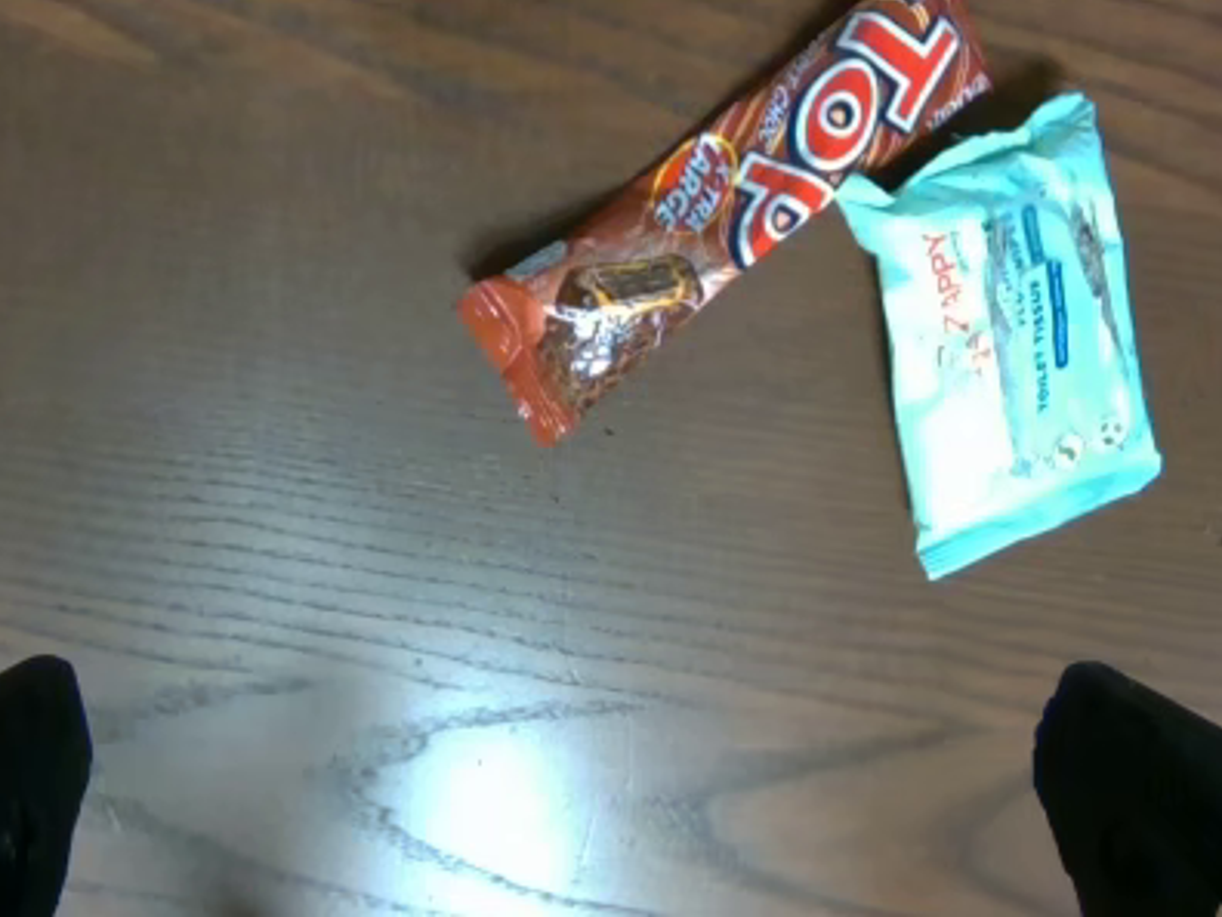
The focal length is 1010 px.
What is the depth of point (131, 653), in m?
0.308
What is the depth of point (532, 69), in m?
0.295
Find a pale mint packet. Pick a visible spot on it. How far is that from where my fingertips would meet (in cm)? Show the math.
Where the fingertips would meet: at (547, 718), depth ≈ 9.5 cm
Pale mint packet: at (992, 239), depth ≈ 27.9 cm
Forward = object depth − fingertip depth = 27.9 − 9.5 = 18.4 cm
Right of the fingertips ≈ 12.2 cm
Down from the fingertips ≈ -6.8 cm
Distance = √(forward² + right² + down²) = √(18.4² + 12.2² + (-6.8)²) = 23.1 cm
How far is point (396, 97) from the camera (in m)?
0.292
